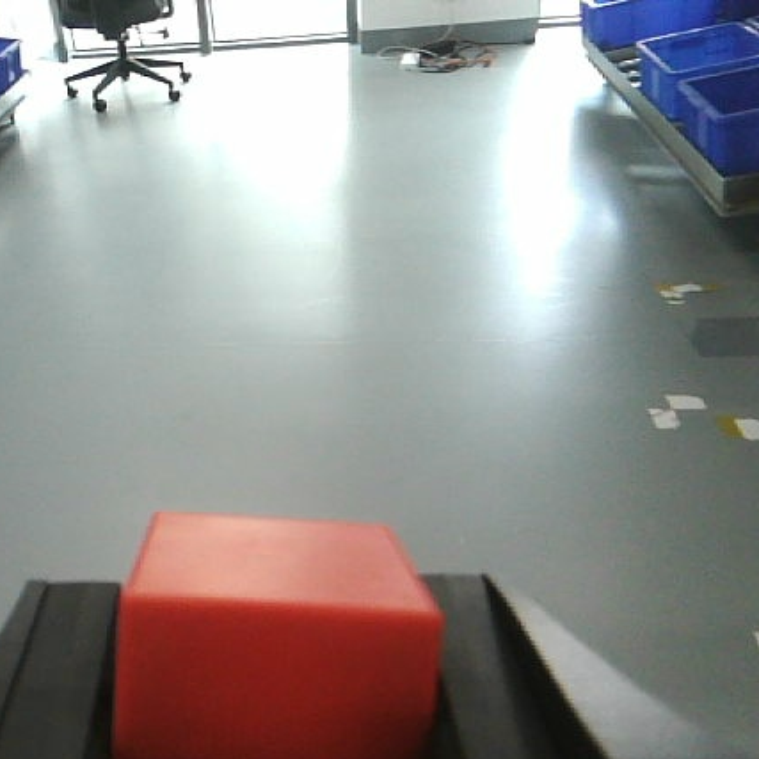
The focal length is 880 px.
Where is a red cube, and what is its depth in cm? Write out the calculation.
Pixel: (279, 647)
Endpoints: (117, 681), (435, 693)
Apparent size = √((435 - 117)² + (693 - 681)²) = 318 px
True size ≈ 3.3 cm
Depth = focal length · true size / apparent size = 880 · 3.3 / 318 = 9.1 cm
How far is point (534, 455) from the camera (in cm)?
172.3
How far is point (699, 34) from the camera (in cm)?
280.2
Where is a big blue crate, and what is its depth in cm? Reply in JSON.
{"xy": [717, 48], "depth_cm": 279.7}
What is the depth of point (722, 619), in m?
1.354
